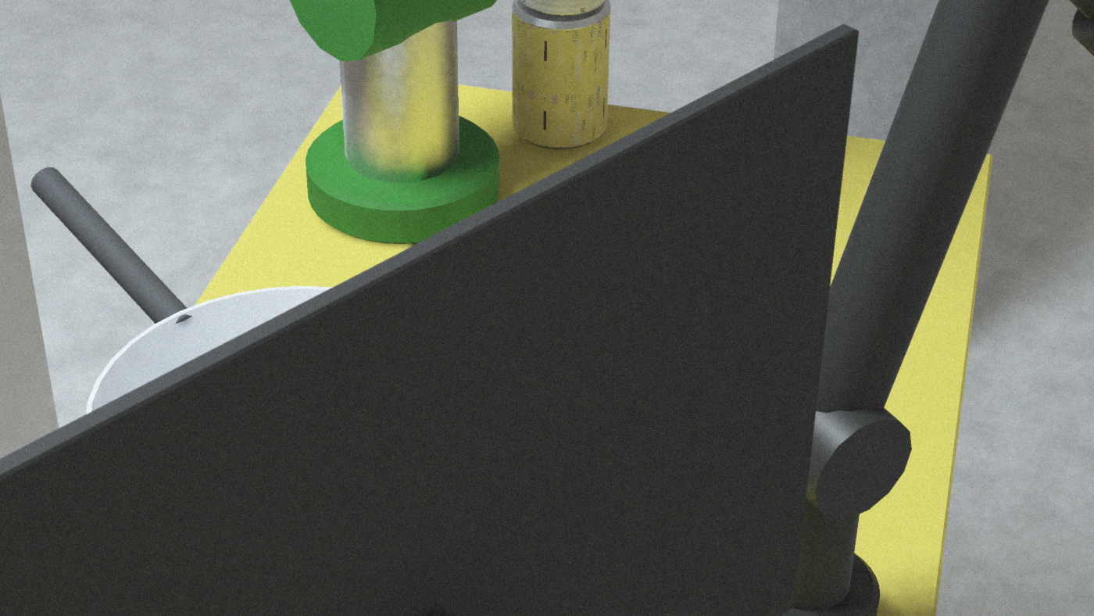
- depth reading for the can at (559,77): 148.8 cm.
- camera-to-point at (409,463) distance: 68.5 cm.
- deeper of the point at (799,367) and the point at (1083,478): The point at (1083,478).
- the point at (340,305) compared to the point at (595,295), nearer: The point at (340,305).
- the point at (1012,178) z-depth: 294.7 cm.
